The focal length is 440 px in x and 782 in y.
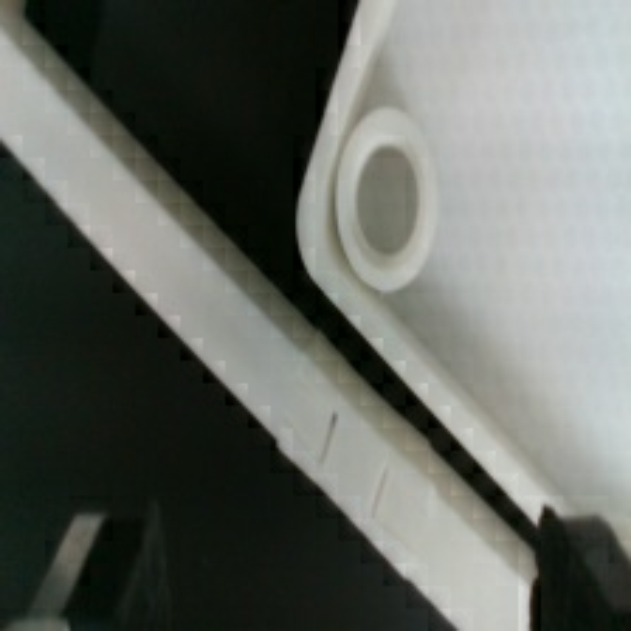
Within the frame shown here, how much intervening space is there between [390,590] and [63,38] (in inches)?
7.69

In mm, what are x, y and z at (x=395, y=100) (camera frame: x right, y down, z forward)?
(29, -45, 170)

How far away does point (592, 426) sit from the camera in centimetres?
16.6

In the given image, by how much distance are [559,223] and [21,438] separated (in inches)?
9.58

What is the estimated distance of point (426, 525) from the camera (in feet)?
0.503

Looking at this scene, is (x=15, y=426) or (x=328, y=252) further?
(x=15, y=426)

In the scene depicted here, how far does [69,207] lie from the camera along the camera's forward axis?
0.549 ft

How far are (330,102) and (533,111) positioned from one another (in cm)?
7.5

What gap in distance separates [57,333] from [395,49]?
16.7 centimetres

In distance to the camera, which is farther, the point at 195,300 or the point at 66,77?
the point at 66,77

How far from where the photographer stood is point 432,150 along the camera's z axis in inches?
6.64

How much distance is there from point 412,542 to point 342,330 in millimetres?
54

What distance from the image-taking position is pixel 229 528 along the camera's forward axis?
0.656 feet

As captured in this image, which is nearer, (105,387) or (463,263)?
(463,263)

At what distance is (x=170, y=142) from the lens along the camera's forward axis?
0.190 m

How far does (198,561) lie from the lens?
204 millimetres

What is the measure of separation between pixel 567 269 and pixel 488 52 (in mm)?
53

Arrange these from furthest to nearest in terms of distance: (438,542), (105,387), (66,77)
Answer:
1. (105,387)
2. (66,77)
3. (438,542)

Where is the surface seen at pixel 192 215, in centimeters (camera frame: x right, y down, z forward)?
(-5.1, -2.2, 17.9)

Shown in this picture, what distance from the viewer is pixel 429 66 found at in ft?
0.547

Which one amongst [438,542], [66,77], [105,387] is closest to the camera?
[438,542]

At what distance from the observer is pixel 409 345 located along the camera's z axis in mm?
152

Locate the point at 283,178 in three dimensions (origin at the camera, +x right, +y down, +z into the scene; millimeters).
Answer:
(-15, -30, 182)
